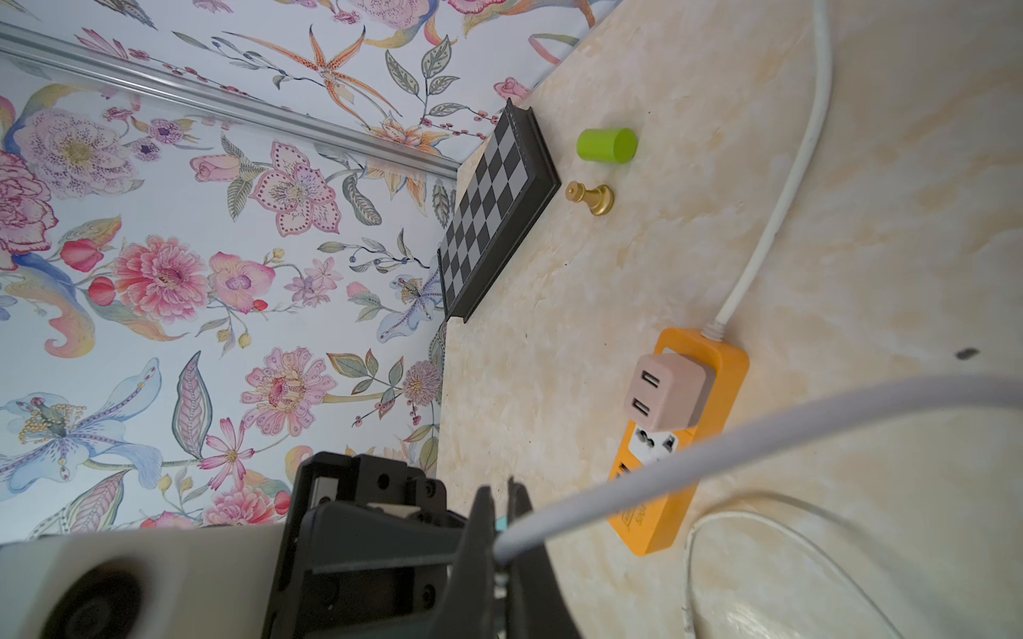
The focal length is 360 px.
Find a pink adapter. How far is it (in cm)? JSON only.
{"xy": [664, 396], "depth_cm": 20.9}
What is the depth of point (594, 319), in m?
0.37
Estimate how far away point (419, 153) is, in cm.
76.5
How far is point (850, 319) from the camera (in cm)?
19.5
